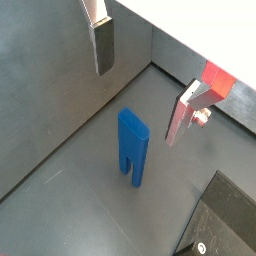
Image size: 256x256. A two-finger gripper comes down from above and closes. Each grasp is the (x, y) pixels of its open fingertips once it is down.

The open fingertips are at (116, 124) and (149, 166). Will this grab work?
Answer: Yes

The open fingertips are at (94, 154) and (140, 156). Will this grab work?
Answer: No

